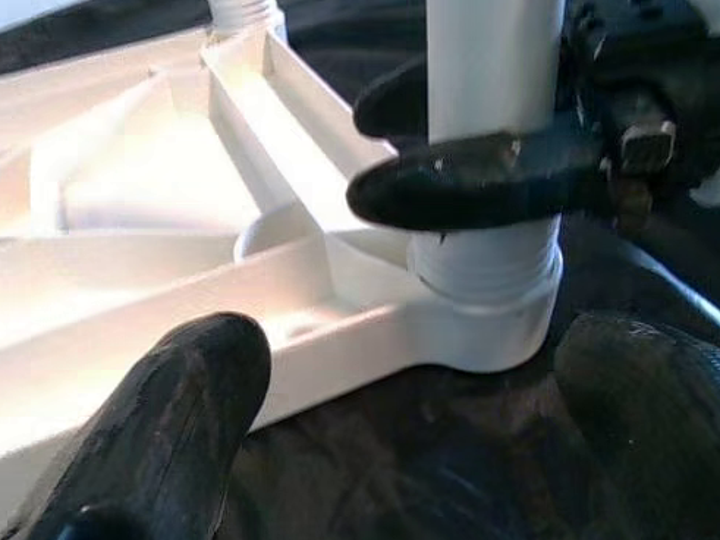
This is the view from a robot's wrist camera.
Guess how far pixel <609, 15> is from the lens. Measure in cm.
15.1 cm
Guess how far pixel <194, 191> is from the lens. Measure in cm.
30.3 cm
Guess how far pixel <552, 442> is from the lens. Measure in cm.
19.1 cm
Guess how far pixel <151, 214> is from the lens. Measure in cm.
28.8 cm
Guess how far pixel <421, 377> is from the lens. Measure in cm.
21.6 cm
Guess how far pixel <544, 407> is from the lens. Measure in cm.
20.1 cm
